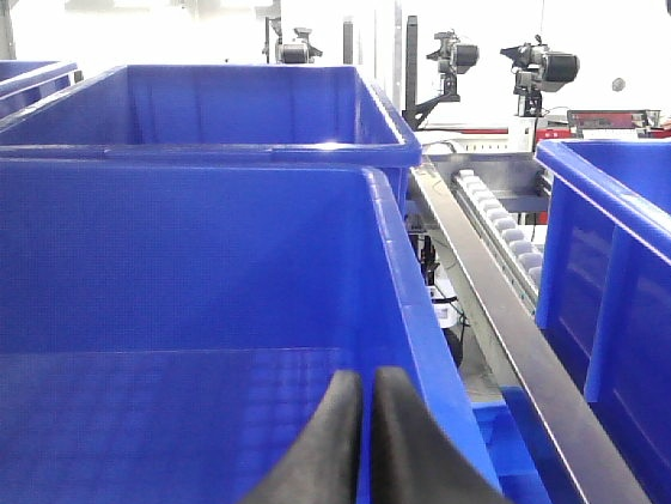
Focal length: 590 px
**Tell me whether the jaws would still fall short of the faceted bright blue plastic block at [654, 246] once pushed 40 cm along their axis. Reply YES or NO.**
NO

**In the left-right direction, how far is the faceted bright blue plastic block at [654, 246] from the fingers?**
Just about 15.8 cm right.

